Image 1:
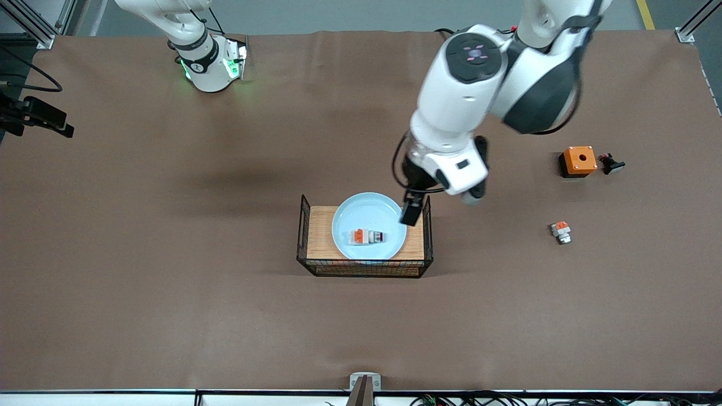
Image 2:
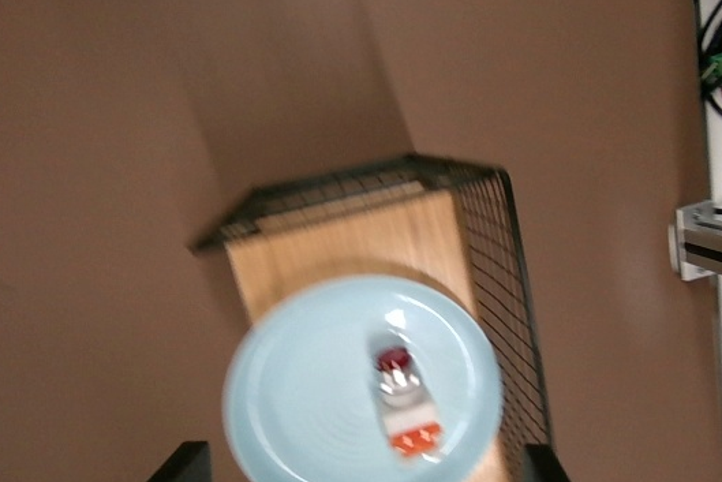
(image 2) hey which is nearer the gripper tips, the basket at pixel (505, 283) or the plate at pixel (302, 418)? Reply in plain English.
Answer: Nearer: the basket
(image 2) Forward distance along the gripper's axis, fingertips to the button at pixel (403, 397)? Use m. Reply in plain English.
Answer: Roughly 0.20 m ahead of the tips.
